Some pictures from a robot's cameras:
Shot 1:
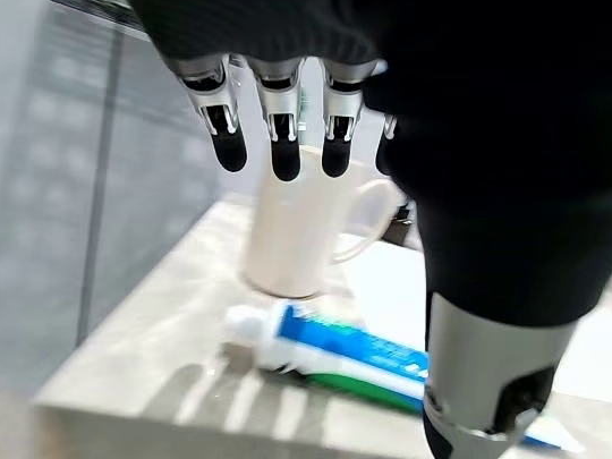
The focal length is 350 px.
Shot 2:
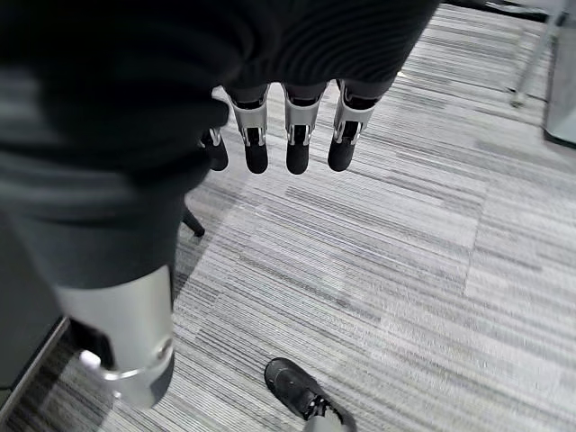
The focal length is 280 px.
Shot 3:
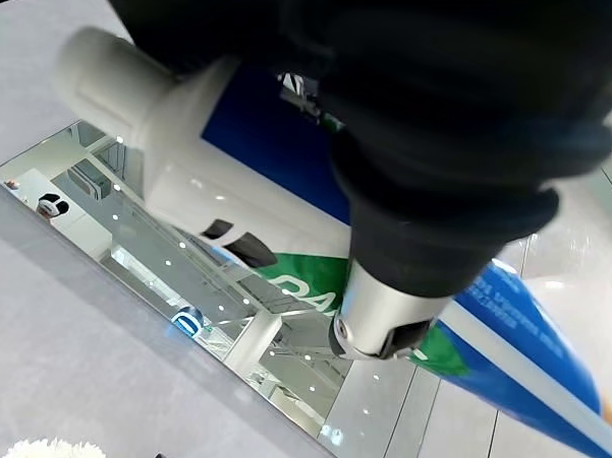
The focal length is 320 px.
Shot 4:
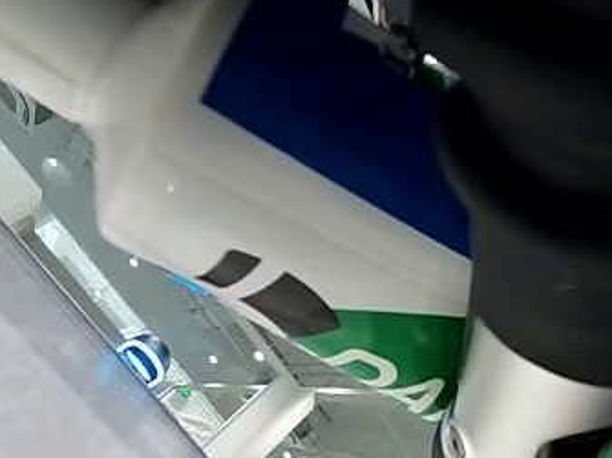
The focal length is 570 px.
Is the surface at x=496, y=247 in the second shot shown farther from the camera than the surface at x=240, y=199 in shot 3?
yes
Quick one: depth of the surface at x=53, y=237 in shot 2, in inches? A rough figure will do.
about 2 inches
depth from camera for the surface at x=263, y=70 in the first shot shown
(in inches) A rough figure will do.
about 4 inches
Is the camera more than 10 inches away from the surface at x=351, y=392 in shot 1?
no
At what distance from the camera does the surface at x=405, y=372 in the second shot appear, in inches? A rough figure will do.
about 21 inches
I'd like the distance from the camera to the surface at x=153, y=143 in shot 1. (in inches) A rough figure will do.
about 23 inches
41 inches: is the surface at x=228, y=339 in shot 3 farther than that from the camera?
no
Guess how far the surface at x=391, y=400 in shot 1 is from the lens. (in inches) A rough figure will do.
about 8 inches
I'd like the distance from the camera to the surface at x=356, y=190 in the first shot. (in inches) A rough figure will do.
about 11 inches
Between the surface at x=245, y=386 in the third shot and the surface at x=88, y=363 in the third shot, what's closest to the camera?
the surface at x=88, y=363 in the third shot
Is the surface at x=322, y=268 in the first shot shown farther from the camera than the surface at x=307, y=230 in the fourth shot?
yes
